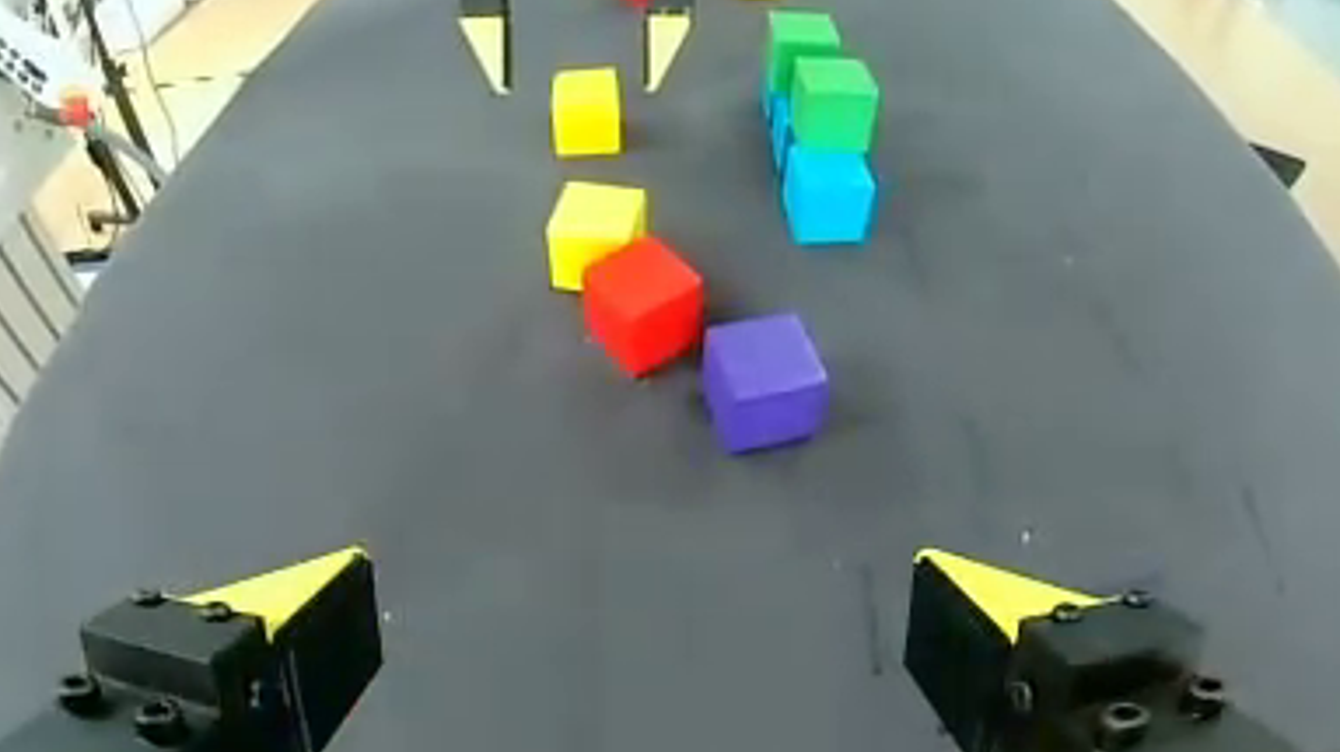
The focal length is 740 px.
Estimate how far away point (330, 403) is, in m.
0.24
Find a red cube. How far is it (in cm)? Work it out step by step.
Position in the image: (642, 292)
Edge pixels: (619, 253), (672, 359)
Apparent size = sqrt((672 - 619)^2 + (359 - 253)^2) = 119 px
Actual size: about 4.0 cm
Distance = focal length * actual size / apparent size = 740 * 4.0 / 119 = 24.9 cm
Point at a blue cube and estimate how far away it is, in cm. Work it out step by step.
Position in the image: (830, 190)
Edge pixels: (785, 194), (876, 194)
Apparent size = 876 - 785 = 91 px
Actual size: about 3.7 cm
Distance = focal length * actual size / apparent size = 740 * 3.7 / 91 = 30.1 cm
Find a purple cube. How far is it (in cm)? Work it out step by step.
Position in the image: (760, 365)
Edge pixels: (752, 319), (778, 446)
Apparent size = sqrt((778 - 752)^2 + (446 - 319)^2) = 130 px
Actual size: about 4.0 cm
Distance = focal length * actual size / apparent size = 740 * 4.0 / 130 = 22.8 cm
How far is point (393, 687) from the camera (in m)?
0.17
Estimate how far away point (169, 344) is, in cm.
25.9
